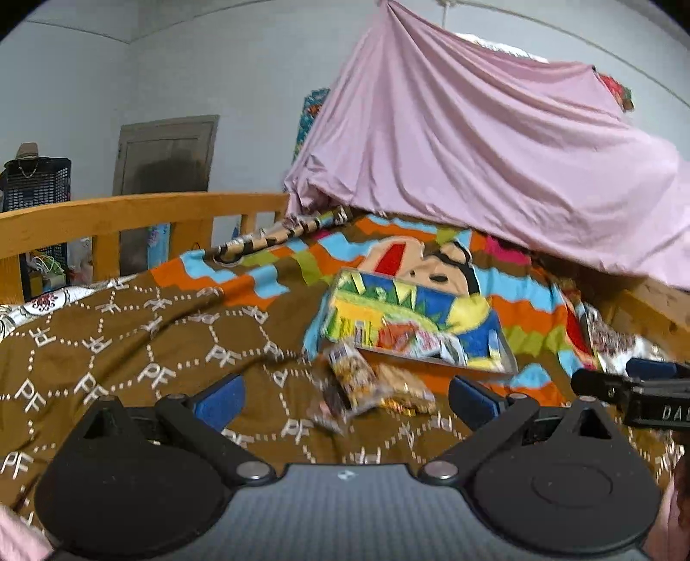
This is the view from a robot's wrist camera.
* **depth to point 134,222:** 432 mm.
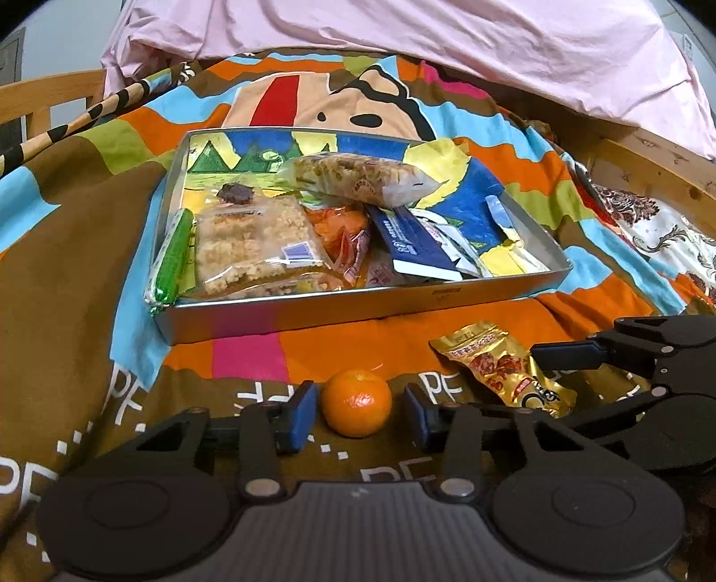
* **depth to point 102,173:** 193 mm.
